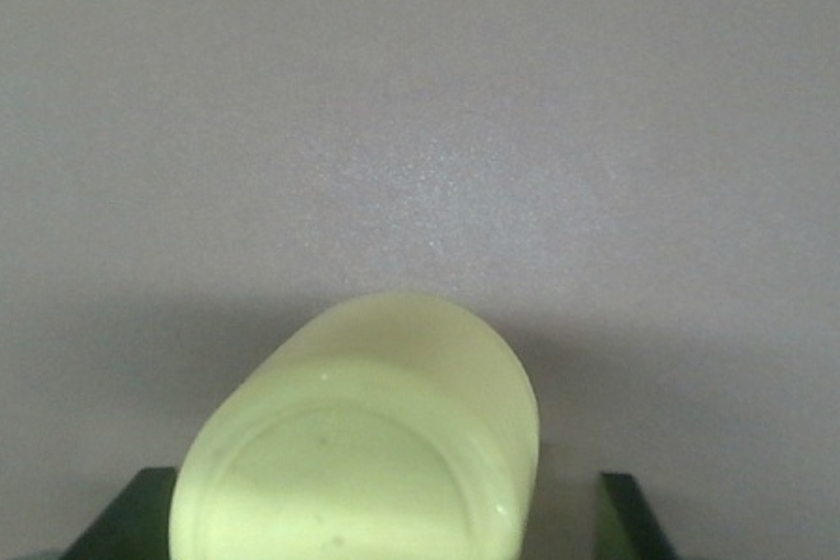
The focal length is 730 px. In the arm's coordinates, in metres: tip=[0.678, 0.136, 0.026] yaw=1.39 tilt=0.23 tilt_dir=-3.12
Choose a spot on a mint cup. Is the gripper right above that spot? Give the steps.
Mint cup: pixel (353, 497)
Going straight down, the gripper lands at: (395, 493)
Gap right in the picture ≈ -0.001 m
Gap up in the picture ≈ 0.014 m
Picture right, in the arm's axes = (cos(yaw), sin(yaw)) = (cos(1.39), sin(1.39)) = (0.180, 0.984)
Picture up, in the arm's axes = (-sin(yaw), cos(yaw)) = (-0.984, 0.180)
Move = gap right × picture right + gap up × picture up = -0.001 × (0.180, 0.984) + 0.014 × (-0.984, 0.180) = (-0.014, 0.002) m
Target = tip + move = (0.678, 0.136) + (-0.014, 0.002) = (0.664, 0.138) m
Length of the move = √((-0.014)² + 0.002²) = 0.014 m
Lined up (within 0.02 m)? 0.014 < 0.02, so yes
